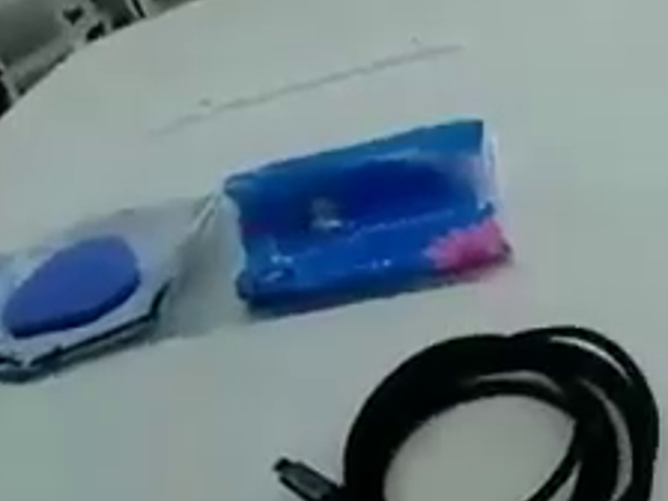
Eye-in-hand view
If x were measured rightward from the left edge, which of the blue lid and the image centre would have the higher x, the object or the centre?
the centre
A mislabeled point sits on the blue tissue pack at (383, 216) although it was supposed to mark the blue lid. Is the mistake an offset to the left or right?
right
